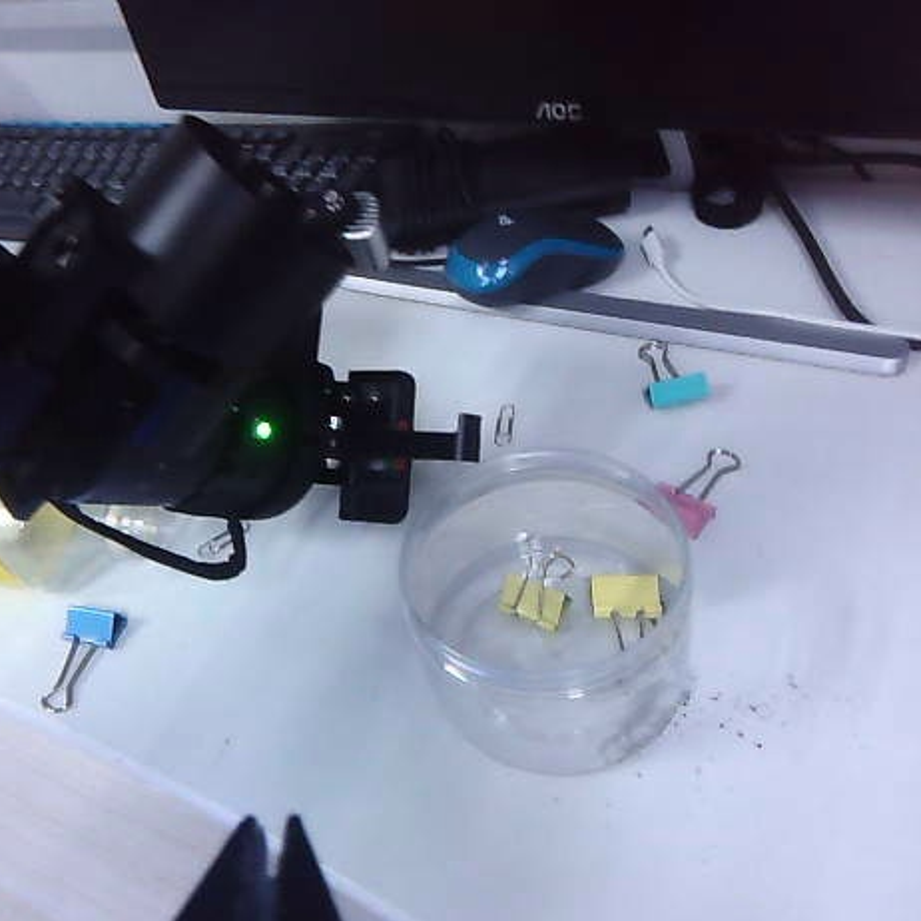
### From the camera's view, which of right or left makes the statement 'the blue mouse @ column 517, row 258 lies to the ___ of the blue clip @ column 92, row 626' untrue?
left

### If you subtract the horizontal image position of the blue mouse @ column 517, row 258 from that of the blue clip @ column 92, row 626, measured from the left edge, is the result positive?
no

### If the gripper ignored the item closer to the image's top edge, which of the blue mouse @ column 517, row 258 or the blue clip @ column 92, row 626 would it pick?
the blue clip

